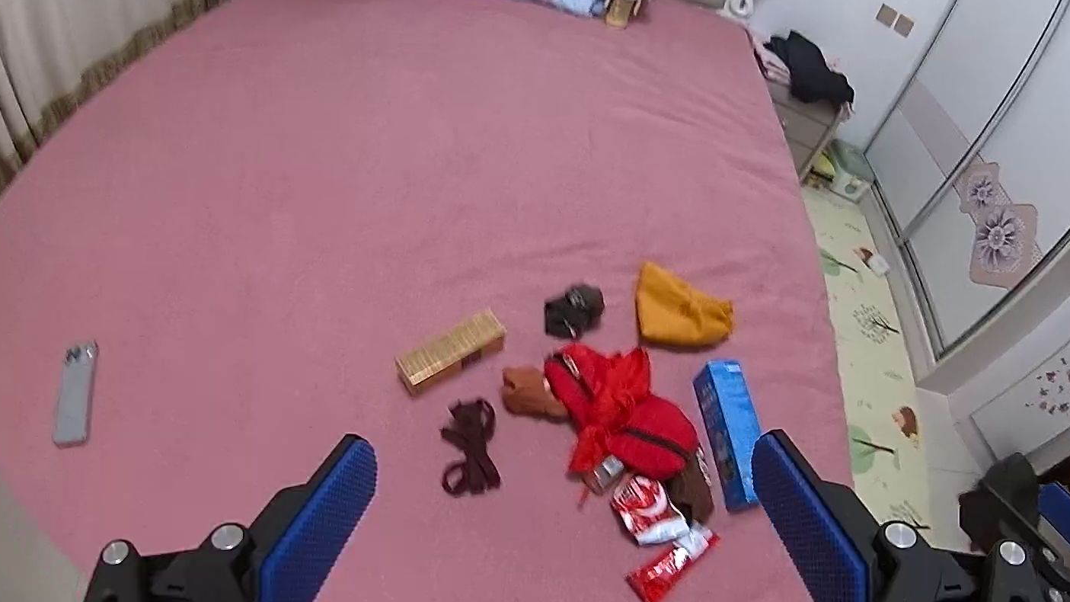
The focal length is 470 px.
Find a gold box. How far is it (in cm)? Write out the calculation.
Pixel: (452, 350)
Edges: (399, 380), (500, 324)
Span in pixels = √((500 − 399)² + (380 − 324)²) = 115 px
Physical span ≈ 12.9 cm
Distance from the camera = focal length × physical span ÷ span in pixels = 470 × 12.9 ÷ 115 = 52.7 cm
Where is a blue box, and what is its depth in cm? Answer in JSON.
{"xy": [729, 434], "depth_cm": 48.2}
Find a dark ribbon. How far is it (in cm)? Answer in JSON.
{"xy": [471, 446], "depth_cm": 45.7}
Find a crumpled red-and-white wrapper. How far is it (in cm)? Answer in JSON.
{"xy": [642, 498], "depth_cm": 44.4}
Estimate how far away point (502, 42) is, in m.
1.019
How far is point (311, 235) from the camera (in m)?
0.582
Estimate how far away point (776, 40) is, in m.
1.584
